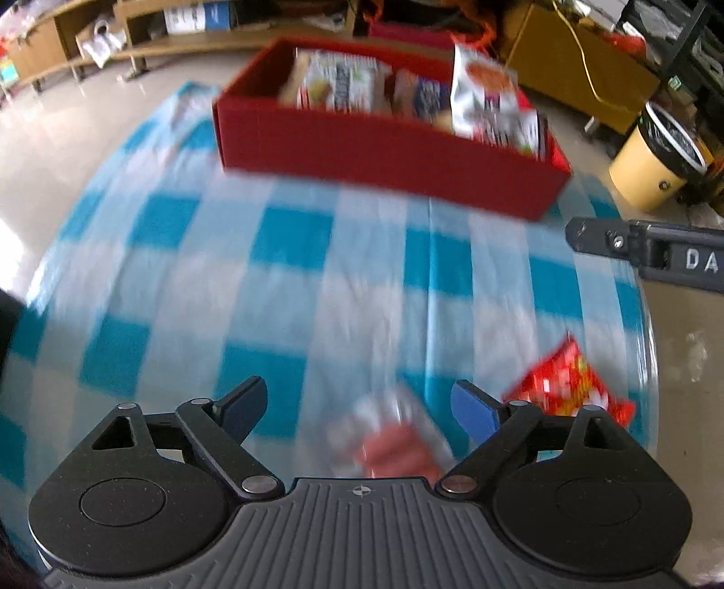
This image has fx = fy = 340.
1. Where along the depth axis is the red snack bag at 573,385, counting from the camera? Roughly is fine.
~20 cm
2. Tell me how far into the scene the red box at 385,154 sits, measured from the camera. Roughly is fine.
~23 cm
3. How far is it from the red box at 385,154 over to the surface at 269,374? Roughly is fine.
~17 cm
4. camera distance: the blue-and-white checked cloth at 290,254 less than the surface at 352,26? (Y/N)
Y
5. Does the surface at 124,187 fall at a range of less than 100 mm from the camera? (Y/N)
N
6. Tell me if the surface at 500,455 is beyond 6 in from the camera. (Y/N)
N
